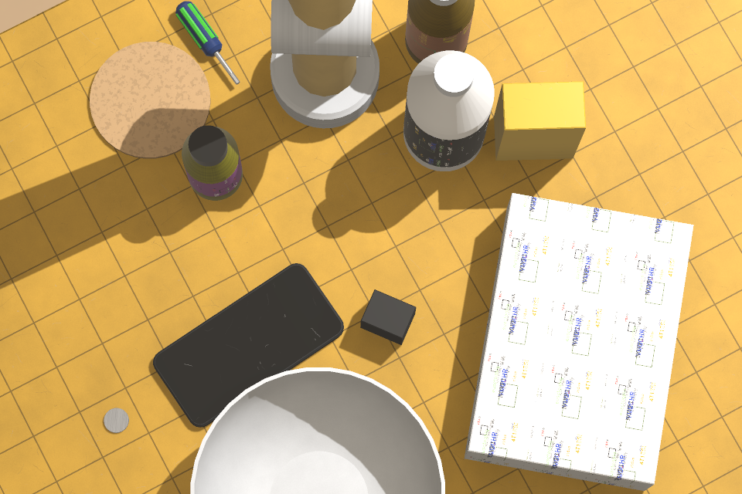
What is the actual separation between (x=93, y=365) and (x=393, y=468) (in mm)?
257

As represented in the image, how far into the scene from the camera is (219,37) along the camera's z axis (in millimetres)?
1774

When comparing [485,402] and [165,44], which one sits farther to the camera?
[165,44]

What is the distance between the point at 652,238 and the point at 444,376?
20.2cm

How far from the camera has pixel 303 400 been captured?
1684 mm

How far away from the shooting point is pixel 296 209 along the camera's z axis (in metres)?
1.745

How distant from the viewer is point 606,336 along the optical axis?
1.667m

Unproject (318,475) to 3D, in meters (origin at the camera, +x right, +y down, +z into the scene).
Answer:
(-0.042, 0.183, 1.696)

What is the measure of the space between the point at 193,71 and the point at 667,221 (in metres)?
0.411

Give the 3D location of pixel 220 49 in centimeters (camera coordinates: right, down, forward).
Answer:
(-12.5, -16.5, 176.1)

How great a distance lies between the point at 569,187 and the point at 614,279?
10.9cm

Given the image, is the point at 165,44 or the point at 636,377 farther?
the point at 165,44

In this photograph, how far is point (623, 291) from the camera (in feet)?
5.494

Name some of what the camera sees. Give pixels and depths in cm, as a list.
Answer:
- coin [116, 420]: 170.6 cm
- box [580, 342]: 166.6 cm

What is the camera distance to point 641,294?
5.493 feet

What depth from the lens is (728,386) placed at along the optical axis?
1719mm

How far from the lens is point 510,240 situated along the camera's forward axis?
5.518 ft
